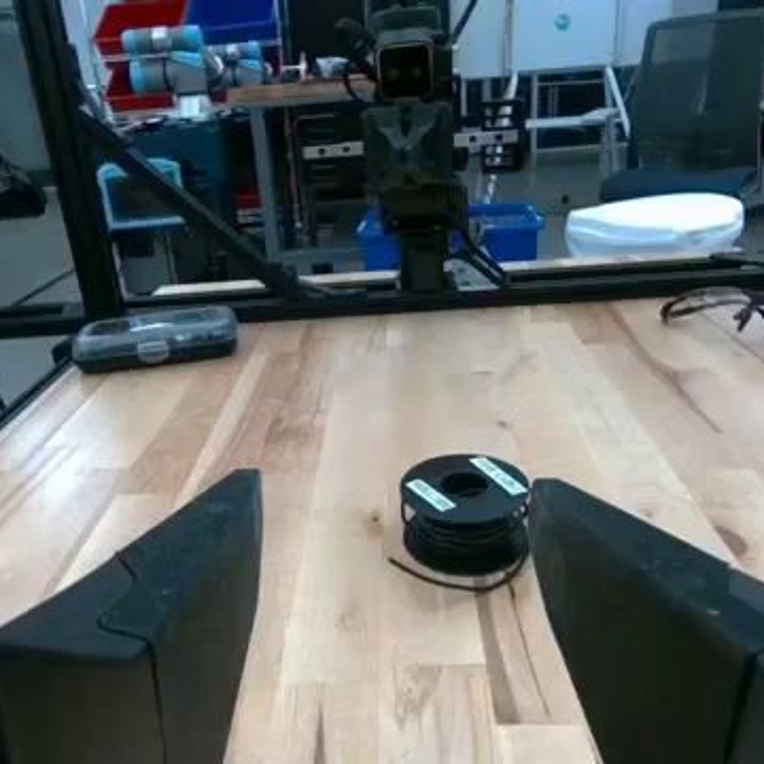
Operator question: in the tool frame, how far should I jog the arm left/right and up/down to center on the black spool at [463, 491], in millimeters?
57 right, then 126 down
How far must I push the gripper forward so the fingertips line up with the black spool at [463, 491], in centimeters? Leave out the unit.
22.8
